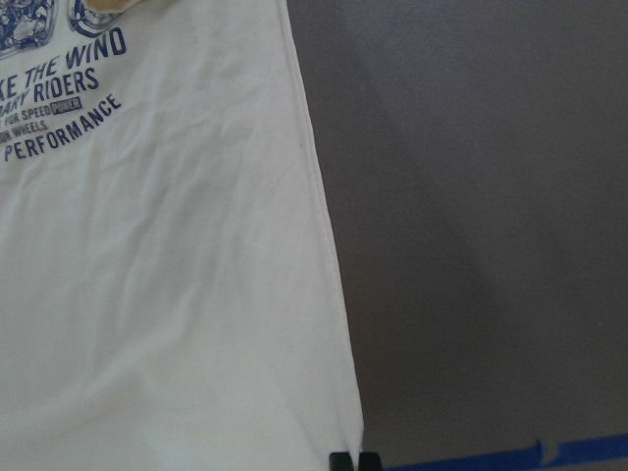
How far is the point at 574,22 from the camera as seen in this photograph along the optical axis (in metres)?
0.242

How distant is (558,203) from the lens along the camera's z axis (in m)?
0.230

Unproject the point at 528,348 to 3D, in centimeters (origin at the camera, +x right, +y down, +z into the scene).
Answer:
(10.6, 5.7, 22.3)

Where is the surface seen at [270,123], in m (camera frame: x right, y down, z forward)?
(-0.025, -0.064, 0.262)

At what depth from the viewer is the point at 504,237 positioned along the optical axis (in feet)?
0.762

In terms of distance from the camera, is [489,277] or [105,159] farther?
[105,159]

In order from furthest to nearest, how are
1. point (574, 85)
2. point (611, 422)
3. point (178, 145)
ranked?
point (178, 145)
point (574, 85)
point (611, 422)

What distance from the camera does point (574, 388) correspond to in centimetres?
21.7

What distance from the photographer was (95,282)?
10.42 inches

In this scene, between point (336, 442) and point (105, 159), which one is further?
point (105, 159)

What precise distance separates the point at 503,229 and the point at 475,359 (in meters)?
0.068

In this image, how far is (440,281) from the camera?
0.234 m

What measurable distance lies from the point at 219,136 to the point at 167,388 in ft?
0.474

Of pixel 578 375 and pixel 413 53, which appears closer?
pixel 578 375

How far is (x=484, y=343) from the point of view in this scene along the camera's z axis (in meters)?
0.227

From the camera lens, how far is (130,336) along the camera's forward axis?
0.256 meters

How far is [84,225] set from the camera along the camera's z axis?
27.1cm

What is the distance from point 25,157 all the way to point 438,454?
11.61 inches

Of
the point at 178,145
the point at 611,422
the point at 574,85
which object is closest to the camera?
the point at 611,422

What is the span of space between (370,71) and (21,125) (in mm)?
219

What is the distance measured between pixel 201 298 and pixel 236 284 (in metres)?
0.022

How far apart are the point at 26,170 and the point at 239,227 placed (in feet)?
0.477

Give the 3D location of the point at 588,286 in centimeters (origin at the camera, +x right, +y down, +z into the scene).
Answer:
(13.5, 2.6, 22.2)
